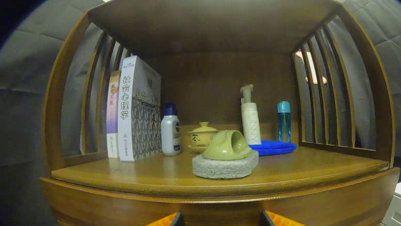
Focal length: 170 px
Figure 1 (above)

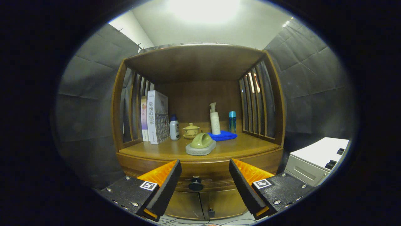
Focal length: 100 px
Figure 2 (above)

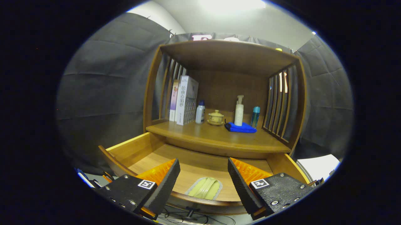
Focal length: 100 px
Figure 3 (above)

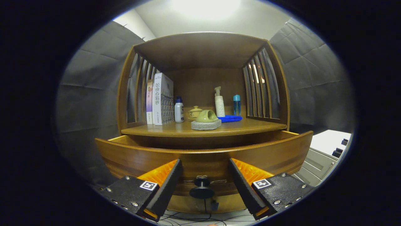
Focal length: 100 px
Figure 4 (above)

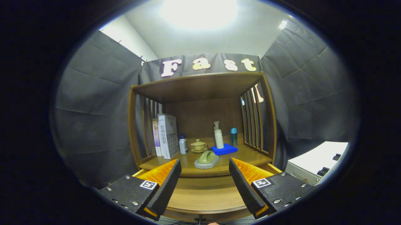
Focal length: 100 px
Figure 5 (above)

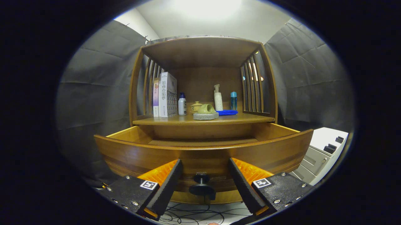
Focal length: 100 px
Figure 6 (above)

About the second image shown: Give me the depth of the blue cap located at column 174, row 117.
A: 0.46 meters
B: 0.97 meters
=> A
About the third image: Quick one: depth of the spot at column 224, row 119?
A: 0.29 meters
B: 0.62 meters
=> B
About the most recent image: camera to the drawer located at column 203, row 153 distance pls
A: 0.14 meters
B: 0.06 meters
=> A
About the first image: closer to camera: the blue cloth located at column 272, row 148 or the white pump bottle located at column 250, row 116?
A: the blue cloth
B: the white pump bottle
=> A
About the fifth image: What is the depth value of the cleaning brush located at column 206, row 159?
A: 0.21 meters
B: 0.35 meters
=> B
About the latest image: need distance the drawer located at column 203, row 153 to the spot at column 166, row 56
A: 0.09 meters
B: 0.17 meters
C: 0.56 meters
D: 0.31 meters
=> C
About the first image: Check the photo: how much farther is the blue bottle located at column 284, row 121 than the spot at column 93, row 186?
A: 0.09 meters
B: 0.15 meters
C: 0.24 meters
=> C
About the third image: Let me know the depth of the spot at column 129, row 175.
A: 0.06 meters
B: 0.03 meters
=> A
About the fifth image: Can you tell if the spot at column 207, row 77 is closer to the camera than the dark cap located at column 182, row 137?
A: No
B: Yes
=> B
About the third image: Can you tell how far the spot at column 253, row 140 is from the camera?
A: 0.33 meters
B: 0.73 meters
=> A
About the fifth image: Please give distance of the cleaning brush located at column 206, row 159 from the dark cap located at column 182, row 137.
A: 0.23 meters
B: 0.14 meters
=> A
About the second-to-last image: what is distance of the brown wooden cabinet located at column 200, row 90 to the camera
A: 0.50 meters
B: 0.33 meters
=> A
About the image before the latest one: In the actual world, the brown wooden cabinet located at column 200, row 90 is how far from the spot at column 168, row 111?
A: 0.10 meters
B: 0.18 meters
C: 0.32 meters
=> C
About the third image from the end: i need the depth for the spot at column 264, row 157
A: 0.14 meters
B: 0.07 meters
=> A
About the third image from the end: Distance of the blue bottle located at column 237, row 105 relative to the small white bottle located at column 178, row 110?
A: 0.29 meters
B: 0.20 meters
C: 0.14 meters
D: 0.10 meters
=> A
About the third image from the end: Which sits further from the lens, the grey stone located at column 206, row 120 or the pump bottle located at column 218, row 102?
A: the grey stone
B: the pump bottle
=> B
